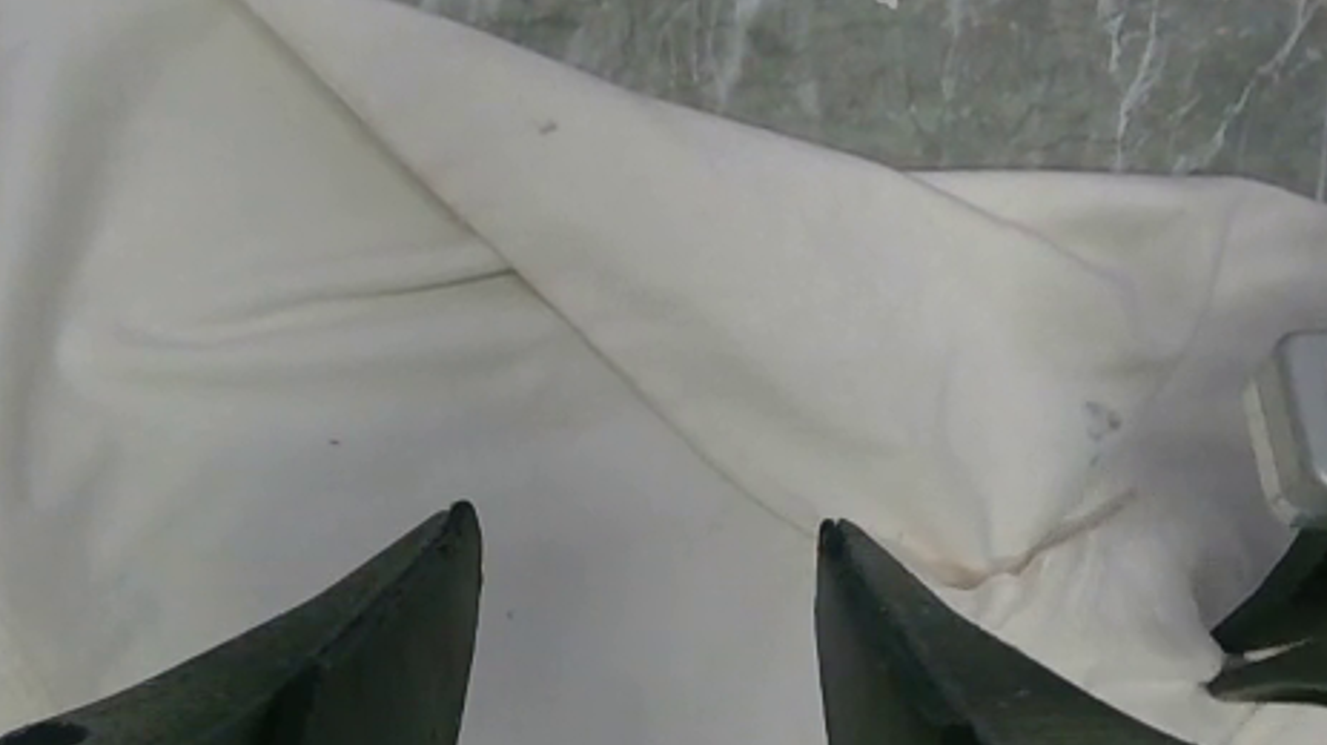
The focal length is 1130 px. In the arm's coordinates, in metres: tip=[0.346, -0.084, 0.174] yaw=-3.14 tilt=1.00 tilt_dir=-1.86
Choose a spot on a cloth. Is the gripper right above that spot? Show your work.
Cloth: pixel (199, 265)
Spot straight below the gripper: (415, 505)
Gap right in the image ~ -0.055 m
Gap up in the image ~ 0.058 m
Image right, in the arm's axes = (cos(yaw), sin(yaw)) = (cos(-3.14), sin(-3.14)) = (-1.000, -0.002)
Image up, in the arm's axes = (-sin(yaw), cos(yaw)) = (0.002, -1.000)
Move = gap right * image right + gap up * image up = -0.055 * (-1.000, -0.002) + 0.058 * (0.002, -1.000) = (0.055, -0.058) m
Target = tip + move = (0.346, -0.084) + (0.055, -0.058) = (0.401, -0.142) m
Length of the move = sqrt(0.055**2 + (-0.058)**2) = 0.080 m
Lined up (within 0.02 m)? 0.080 >= 0.02, so no
